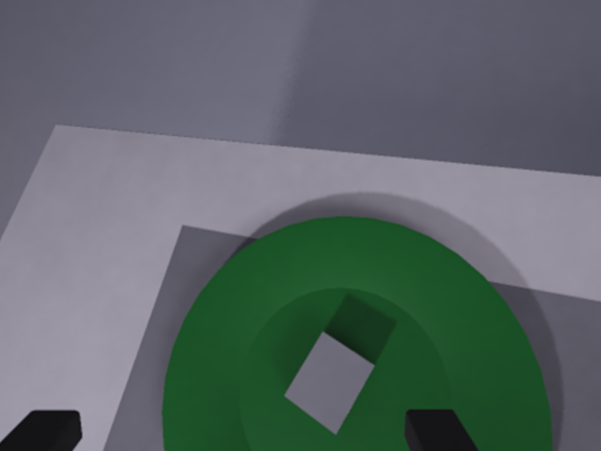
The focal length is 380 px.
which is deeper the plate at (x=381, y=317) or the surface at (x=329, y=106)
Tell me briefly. the surface at (x=329, y=106)
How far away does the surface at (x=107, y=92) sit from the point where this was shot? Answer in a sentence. The surface at (x=107, y=92) sits about 1541 millimeters away.
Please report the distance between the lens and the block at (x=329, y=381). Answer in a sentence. I'd estimate 241 millimeters.
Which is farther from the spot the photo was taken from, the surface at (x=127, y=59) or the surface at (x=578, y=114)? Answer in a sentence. The surface at (x=127, y=59) is more distant.
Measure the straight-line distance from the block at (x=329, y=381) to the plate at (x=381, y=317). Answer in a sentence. I get 58 millimeters.
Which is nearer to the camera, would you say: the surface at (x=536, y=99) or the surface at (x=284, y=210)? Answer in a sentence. It looks like the surface at (x=284, y=210) is nearer.
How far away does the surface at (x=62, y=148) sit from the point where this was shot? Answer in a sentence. The surface at (x=62, y=148) sits about 382 millimeters away.
